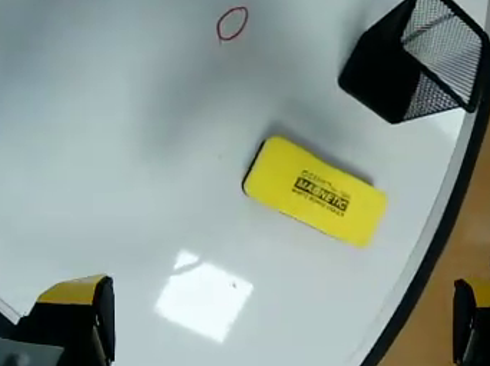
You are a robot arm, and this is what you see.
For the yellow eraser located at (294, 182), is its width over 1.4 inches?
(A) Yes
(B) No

A

